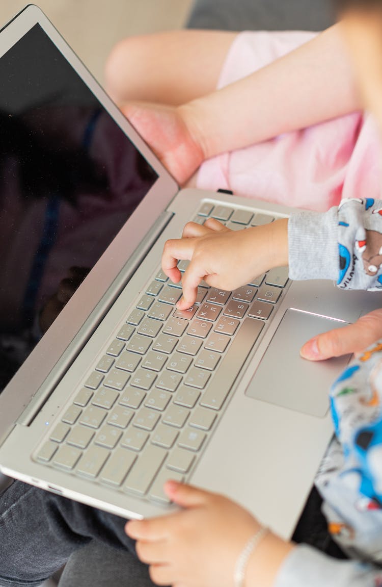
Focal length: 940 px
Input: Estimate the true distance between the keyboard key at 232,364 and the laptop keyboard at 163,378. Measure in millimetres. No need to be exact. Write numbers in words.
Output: Sixty-two millimetres.
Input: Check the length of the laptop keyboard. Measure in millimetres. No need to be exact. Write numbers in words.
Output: Two hundred seventy-three millimetres.
